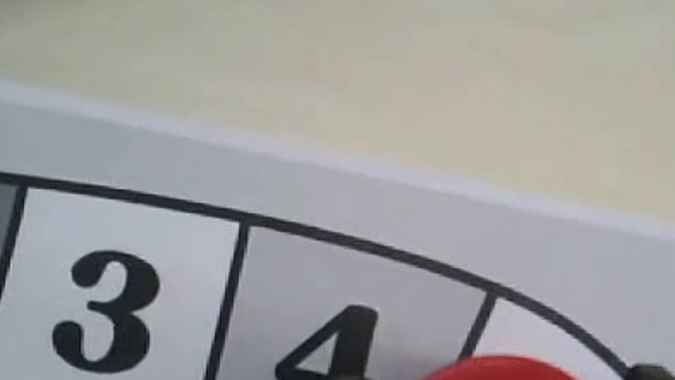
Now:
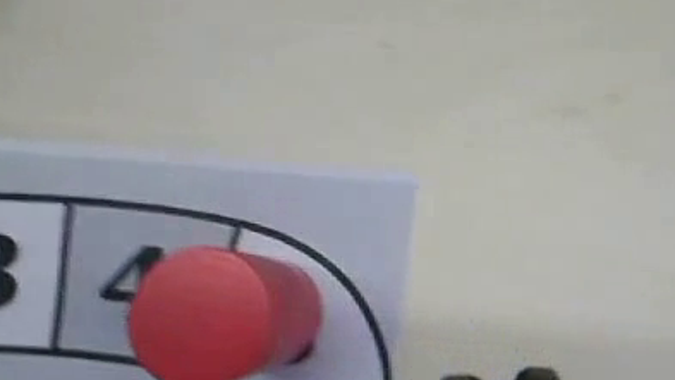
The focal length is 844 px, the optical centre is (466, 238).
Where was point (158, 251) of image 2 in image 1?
[373, 318]
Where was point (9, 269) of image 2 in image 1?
[141, 313]
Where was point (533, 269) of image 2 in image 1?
out of view
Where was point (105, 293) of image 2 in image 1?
[283, 371]
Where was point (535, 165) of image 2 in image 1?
out of view
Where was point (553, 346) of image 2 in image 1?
out of view
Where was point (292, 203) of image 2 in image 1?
[585, 271]
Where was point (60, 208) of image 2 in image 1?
[236, 228]
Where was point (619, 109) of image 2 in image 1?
out of view
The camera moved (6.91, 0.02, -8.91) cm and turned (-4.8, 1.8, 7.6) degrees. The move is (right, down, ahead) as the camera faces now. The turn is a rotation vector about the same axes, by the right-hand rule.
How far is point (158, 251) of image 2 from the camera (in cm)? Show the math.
Match in image 1: (373, 318)
Lens distortion: small
Without the rotation = (373, 318) rotated by (4.8, -1.8, -7.6) degrees = (353, 261)
Disparity in x = 353 - 158 = 195 px
Pixels from centre = 353 - 466 = -113 px
Depth = (focal length * move right - pixels from centre * move ahead) / disparity = (844 * 6.91 - (-113) * (-8.91)) / 195 = (5832.04 - 1006.83) / 195 = 4825.21 / 195 = 24.7 cm
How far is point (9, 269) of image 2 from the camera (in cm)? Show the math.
Match in image 1: (141, 313)
Lens distortion: small
Without the rotation = (141, 313) rotated by (4.8, -1.8, -7.6) degrees = (121, 287)
Disparity in x = 121 - 9 = 112 px
Pixels from centre = 121 - 466 = -345 px
Depth = (focal length * move right - pixels from centre * move ahead) / disparity = (844 * 6.91 - (-345) * (-8.91)) / 112 = (5832.04 - 3073.95) / 112 = 2758.09 / 112 = 24.6 cm
